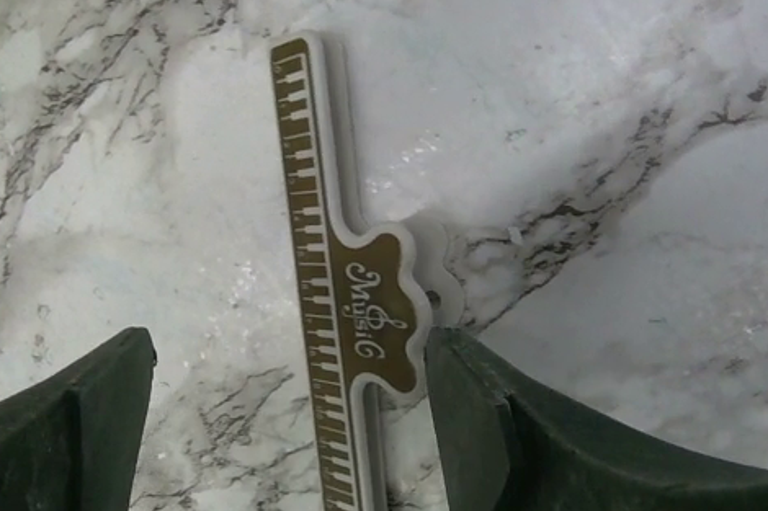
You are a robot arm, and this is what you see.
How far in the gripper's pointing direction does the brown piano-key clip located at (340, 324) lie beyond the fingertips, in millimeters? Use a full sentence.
In the gripper's forward direction, the gap from the tips to the brown piano-key clip located at (340, 324) measures 17 millimeters.

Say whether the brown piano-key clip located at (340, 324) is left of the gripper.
No

